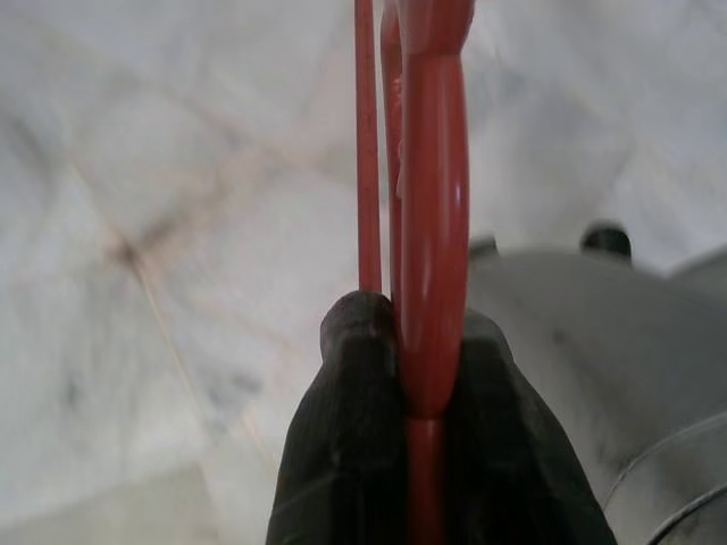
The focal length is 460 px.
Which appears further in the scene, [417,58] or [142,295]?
[142,295]

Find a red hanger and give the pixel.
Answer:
[432,204]

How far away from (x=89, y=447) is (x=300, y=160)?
20.23 inches

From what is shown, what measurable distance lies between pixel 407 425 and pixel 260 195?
0.599 m

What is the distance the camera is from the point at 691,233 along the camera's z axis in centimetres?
65.0

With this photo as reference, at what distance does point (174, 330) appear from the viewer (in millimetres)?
657

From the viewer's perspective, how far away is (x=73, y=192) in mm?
633

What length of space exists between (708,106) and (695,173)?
92 millimetres

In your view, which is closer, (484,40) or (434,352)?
(434,352)

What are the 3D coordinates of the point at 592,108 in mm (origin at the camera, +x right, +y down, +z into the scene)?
(305, -221, 633)

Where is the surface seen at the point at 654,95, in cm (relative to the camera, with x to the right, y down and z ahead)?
(39.1, -23.8, 63.4)

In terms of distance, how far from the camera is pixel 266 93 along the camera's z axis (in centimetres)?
62.6

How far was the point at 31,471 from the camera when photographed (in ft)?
2.203

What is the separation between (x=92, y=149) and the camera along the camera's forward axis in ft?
2.067

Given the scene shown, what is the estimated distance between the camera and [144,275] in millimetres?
650

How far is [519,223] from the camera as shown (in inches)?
25.28

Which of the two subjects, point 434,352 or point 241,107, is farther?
point 241,107

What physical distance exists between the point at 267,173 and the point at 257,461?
414mm
